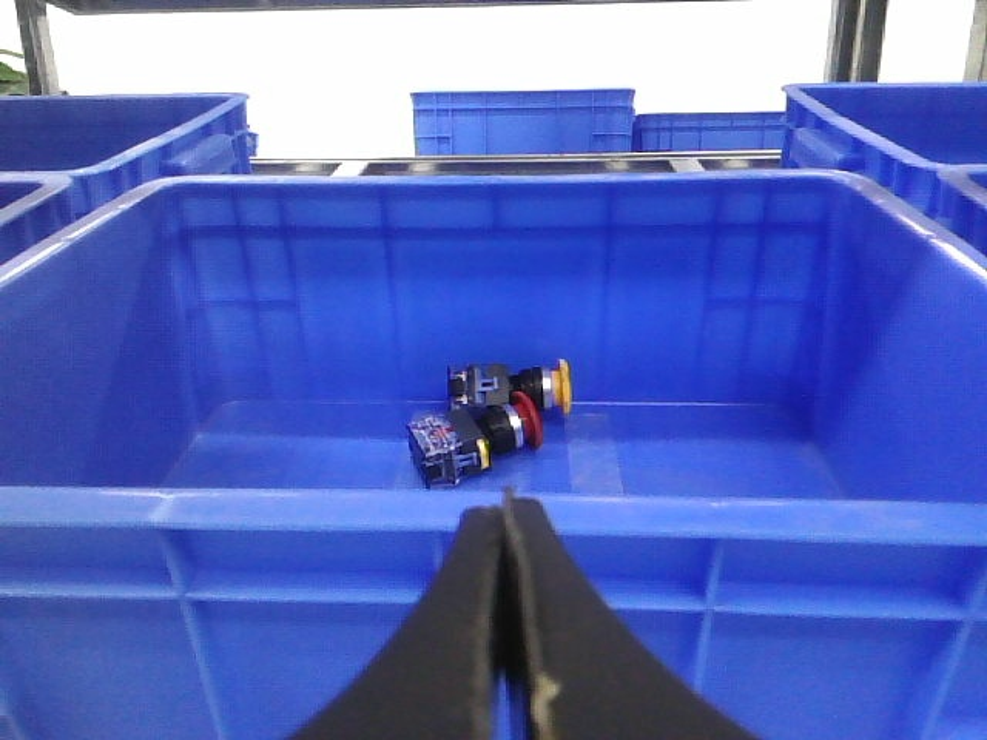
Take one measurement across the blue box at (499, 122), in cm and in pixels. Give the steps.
Real size ≈ 37.2 cm
Endpoints: (414, 124), (633, 120)
Size in pixels = √((633 − 414)² + (124 − 120)²) = 219 px
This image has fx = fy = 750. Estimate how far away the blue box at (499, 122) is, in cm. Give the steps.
Distance = focal length × real size / size in pixels = 750 × 37.2 / 219 = 127.4 cm
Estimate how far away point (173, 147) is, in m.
0.568
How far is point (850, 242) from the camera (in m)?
0.413
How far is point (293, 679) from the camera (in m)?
0.214
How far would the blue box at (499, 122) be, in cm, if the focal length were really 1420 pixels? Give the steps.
Distance = focal length × real size / size in pixels = 1420 × 37.2 / 219 = 241.2 cm
